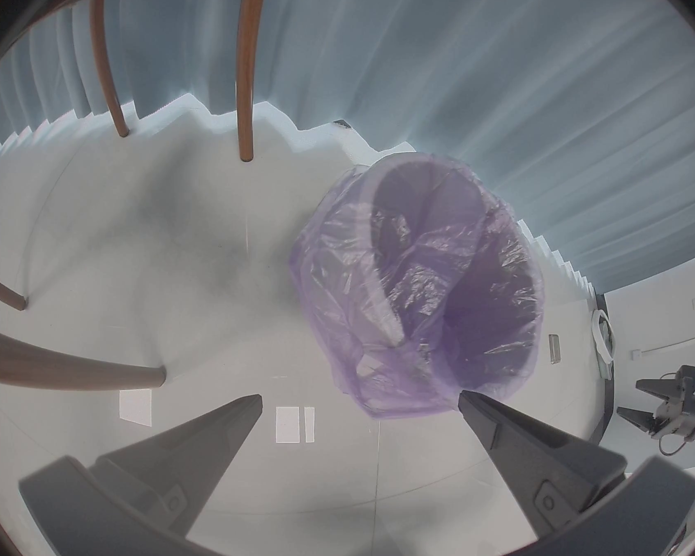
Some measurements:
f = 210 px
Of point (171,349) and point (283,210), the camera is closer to point (171,349).
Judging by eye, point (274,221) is 37.7 centimetres from the camera.
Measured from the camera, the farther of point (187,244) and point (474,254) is point (187,244).
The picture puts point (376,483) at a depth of 26.9 centimetres.
